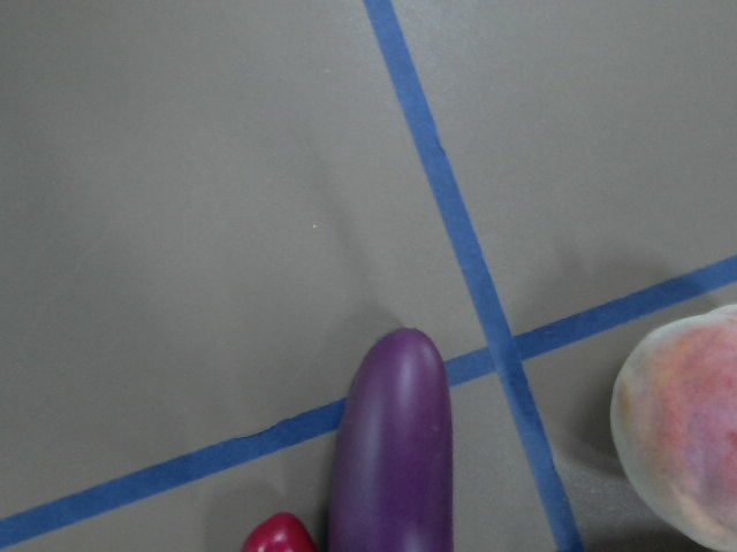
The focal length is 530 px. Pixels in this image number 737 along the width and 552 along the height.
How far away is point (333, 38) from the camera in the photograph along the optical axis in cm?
19.7

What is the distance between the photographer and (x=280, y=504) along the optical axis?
19.3 centimetres

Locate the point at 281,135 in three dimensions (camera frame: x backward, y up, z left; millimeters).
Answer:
(-194, 52, 32)

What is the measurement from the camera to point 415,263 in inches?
7.78

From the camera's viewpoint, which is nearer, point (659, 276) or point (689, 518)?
point (689, 518)

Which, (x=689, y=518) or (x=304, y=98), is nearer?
(x=689, y=518)

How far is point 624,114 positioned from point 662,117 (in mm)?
15

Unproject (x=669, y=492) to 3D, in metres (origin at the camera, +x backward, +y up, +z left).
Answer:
(-0.153, -0.062, -0.087)

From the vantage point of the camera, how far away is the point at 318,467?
0.194 m

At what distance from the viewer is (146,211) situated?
0.624 feet

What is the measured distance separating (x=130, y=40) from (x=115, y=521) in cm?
17.1

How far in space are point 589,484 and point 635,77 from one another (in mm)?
157

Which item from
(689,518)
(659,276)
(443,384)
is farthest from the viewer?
(659,276)

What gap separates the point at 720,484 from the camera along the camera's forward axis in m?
0.142

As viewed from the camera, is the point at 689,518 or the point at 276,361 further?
the point at 276,361

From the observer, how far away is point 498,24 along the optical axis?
7.95 inches

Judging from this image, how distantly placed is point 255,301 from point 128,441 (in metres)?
0.066

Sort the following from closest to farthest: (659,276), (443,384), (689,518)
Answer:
(689,518)
(443,384)
(659,276)

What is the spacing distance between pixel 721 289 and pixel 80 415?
243 millimetres

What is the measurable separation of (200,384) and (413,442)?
0.079 metres

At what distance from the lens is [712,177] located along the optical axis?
208mm

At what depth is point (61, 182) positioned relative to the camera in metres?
0.187

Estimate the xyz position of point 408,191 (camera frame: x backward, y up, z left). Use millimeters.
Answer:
(-198, 32, -15)
